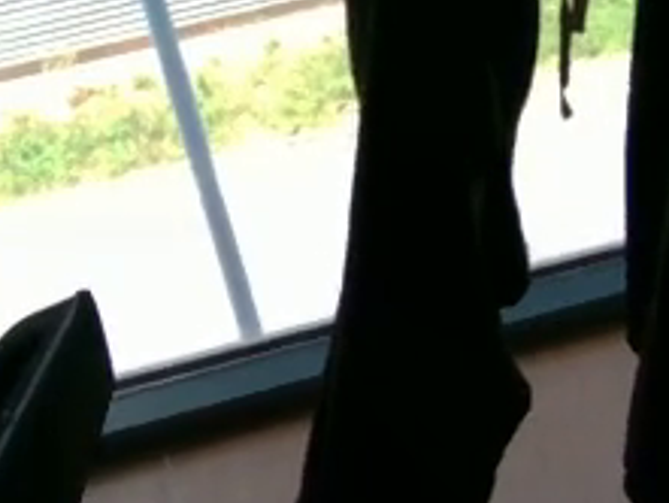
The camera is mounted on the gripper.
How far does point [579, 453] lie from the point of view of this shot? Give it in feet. 4.5 feet
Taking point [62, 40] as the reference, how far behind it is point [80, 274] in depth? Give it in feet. 0.7 feet
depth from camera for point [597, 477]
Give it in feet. 4.3 feet
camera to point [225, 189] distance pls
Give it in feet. 4.7 feet
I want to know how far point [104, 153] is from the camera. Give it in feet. 4.5 feet
